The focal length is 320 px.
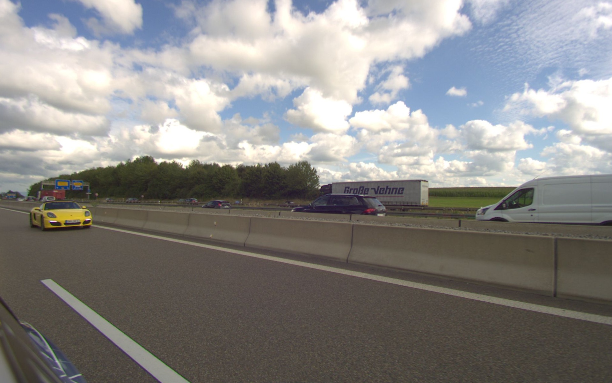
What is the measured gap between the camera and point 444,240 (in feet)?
18.6

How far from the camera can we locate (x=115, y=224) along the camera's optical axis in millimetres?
15710

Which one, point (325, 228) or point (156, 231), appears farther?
point (156, 231)

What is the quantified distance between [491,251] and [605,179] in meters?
9.16

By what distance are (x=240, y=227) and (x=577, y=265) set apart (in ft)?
25.0

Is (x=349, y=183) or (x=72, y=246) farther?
(x=349, y=183)

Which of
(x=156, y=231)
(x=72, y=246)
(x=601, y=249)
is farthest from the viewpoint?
(x=156, y=231)

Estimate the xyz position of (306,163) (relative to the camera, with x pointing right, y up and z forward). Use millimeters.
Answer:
(1077, 5426, 65618)

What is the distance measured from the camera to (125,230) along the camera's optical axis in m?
13.8

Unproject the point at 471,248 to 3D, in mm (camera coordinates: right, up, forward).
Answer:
(2872, -955, 5352)

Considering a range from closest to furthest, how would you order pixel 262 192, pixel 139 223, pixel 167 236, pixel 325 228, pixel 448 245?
1. pixel 448 245
2. pixel 325 228
3. pixel 167 236
4. pixel 139 223
5. pixel 262 192

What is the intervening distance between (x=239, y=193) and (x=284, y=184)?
13.7 meters

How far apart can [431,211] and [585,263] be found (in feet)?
21.0

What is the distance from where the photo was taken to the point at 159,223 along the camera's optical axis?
1298 centimetres

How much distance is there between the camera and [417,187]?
130 feet

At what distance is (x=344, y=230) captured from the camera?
7.06m

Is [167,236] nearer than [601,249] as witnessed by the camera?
No

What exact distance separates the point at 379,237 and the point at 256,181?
67.9 meters

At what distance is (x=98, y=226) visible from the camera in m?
16.0

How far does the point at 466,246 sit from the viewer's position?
5.41 meters

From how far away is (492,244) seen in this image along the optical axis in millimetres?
5181

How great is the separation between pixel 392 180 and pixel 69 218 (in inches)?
1375

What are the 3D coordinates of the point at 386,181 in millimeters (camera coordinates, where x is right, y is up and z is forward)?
(11340, 1151, 42375)
